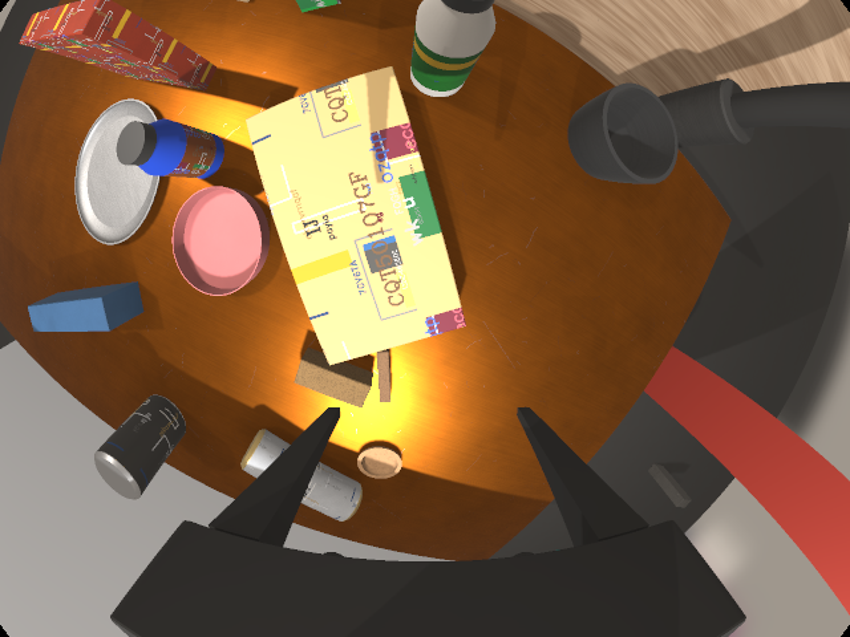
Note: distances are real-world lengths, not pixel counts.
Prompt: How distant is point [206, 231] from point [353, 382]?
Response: Approximately 19.5 cm.

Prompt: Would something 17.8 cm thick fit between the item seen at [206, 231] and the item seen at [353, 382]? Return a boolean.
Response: False

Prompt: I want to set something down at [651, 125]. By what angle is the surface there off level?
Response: Approximately 87 degrees.

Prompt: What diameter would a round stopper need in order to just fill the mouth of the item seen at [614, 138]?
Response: Approximately 7.7 cm.

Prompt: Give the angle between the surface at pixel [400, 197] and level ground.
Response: Approximately 0 degrees.

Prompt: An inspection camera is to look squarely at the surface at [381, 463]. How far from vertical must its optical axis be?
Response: Approximately 2 degrees.

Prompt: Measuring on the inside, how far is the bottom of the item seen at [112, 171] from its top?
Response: Approximately 0.8 cm.

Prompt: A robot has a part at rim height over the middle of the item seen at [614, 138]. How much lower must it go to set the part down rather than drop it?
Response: Approximately 5.9 cm.

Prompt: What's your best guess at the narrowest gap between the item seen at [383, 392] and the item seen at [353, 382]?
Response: Approximately 0.5 cm.

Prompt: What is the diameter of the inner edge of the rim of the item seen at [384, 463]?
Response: Approximately 4.1 cm.

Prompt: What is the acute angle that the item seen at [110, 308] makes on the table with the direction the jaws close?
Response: Approximately 1 degree.

